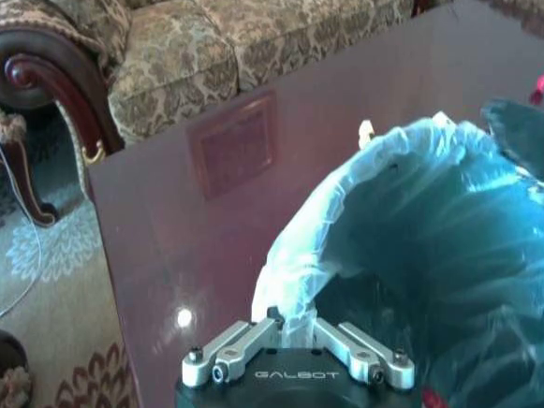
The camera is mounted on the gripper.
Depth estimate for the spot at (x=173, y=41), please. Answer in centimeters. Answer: 128.8 cm
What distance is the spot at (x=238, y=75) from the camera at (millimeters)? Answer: 1347 mm
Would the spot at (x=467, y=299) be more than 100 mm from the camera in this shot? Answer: yes
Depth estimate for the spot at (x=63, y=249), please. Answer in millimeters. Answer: 1298 mm
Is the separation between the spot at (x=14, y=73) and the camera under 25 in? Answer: no
